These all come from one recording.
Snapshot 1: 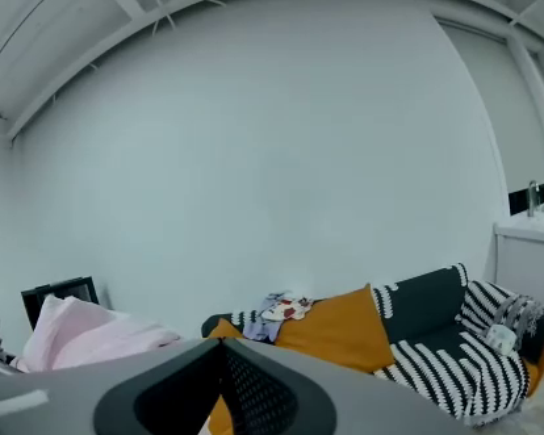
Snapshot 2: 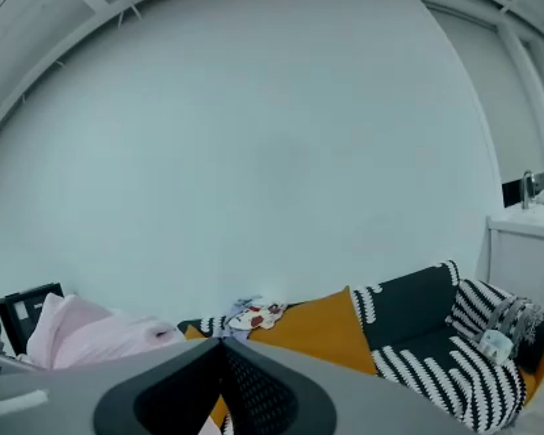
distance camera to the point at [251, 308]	29.4 inches
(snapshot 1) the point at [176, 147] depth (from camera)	40.6 inches
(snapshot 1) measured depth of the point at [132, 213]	40.4 inches
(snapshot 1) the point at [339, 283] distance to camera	39.1 inches
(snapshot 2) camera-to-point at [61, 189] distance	33.6 inches
